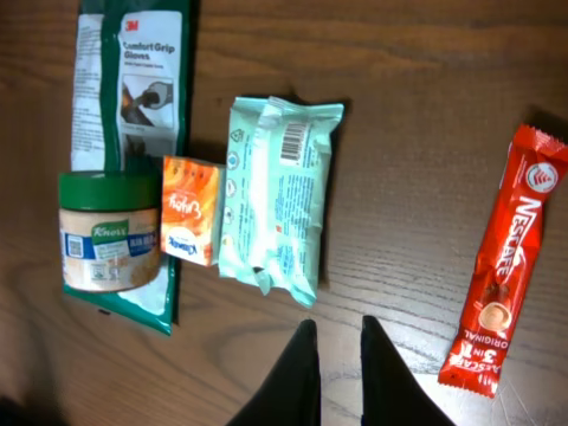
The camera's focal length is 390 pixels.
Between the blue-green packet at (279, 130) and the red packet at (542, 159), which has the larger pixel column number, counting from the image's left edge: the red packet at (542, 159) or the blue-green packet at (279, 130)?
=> the red packet
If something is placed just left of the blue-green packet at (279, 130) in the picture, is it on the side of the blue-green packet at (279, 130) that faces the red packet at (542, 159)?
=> no
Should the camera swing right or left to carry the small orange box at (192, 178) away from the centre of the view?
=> right
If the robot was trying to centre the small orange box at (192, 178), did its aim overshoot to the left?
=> no
